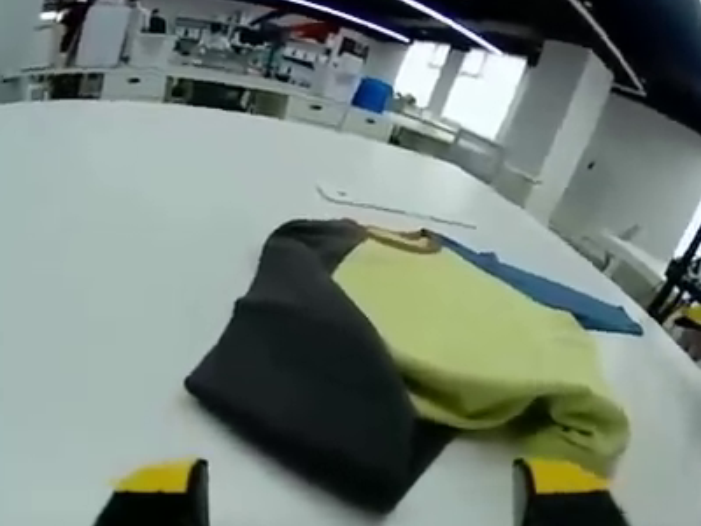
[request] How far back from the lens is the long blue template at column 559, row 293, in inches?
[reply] 19.6
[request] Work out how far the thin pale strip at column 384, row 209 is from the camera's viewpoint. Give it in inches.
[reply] 21.2
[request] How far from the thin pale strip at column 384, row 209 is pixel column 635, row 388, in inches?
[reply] 16.9
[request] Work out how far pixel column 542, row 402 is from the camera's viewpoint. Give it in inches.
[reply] 8.3
